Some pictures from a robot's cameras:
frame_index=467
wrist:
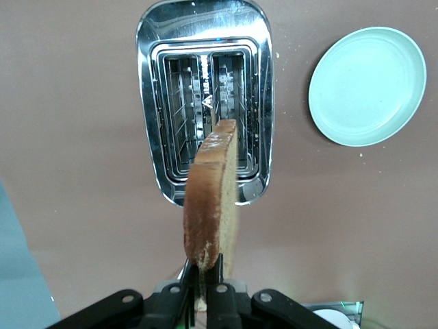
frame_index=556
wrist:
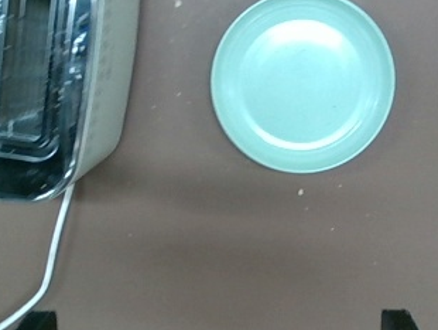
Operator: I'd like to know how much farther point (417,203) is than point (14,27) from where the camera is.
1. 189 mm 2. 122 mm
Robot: 1. 189 mm
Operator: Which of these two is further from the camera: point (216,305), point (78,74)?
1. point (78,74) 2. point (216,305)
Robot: 2. point (216,305)
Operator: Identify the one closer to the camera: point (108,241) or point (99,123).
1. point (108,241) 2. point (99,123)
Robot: 2. point (99,123)
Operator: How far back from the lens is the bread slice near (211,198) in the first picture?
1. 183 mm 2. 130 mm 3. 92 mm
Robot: 2. 130 mm
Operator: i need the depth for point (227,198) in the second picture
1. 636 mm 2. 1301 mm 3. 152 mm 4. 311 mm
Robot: 1. 636 mm
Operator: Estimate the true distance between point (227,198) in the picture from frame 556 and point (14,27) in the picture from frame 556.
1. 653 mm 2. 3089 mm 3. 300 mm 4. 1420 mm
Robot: 3. 300 mm
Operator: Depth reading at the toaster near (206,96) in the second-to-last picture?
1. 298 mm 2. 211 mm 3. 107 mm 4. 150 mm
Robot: 1. 298 mm
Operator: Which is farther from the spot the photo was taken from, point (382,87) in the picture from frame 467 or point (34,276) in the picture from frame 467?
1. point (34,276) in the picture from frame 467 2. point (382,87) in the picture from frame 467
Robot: 1. point (34,276) in the picture from frame 467
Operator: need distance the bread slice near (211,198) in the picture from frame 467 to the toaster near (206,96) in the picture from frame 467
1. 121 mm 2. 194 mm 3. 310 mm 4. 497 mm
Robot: 2. 194 mm
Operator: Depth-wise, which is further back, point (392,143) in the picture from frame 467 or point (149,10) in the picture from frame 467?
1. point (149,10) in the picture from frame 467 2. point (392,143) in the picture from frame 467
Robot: 2. point (392,143) in the picture from frame 467
